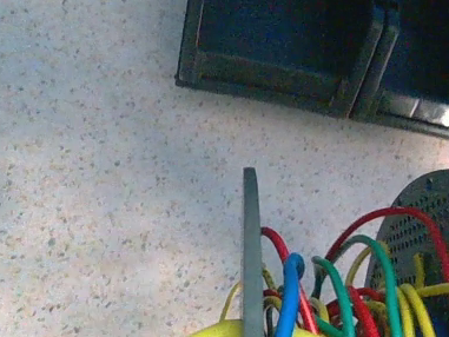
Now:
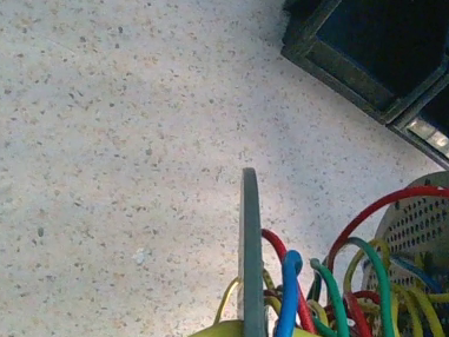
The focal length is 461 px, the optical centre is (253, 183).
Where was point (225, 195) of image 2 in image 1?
[159, 263]
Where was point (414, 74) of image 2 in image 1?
[353, 46]
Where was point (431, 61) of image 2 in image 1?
[364, 22]
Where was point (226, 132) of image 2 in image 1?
[144, 192]
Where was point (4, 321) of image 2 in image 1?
out of view
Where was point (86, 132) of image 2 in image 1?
out of view
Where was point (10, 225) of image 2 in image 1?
out of view
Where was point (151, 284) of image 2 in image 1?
out of view
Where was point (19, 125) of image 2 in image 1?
out of view
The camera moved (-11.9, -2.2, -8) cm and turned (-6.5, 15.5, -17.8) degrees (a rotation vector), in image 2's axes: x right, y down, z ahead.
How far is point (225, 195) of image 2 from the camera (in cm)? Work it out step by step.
Same point in image 1: (159, 263)
Lens distortion: small
With the camera's turn undone = (159, 263) rotated by (6.5, -15.5, 17.8) degrees = (7, 160)
Disparity in x = 7 - 225 = -218 px
Pixels from centre = 7 - 253 = -246 px
Depth = (focal length × move right - pixels from centre × move ahead) / disparity = (461 × (-11.9) - (-246) × (-8)) / (-218) = (-5485.9 - 1968) / (-218) = -7453.9 / (-218) = 34.2 cm
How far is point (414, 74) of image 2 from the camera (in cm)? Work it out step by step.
Same point in image 1: (353, 46)
Lens distortion: small
With the camera's turn undone = (353, 46) rotated by (6.5, -15.5, 17.8) degrees = (275, 12)
Disparity in x = 275 - 414 = -139 px
Pixels from centre = 275 - 253 = 22 px
Depth = (focal length × move right - pixels from centre × move ahead) / disparity = (461 × (-11.9) - 22 × (-8)) / (-139) = (-5485.9 - (-176)) / (-139) = -5309.9 / (-139) = 38.2 cm
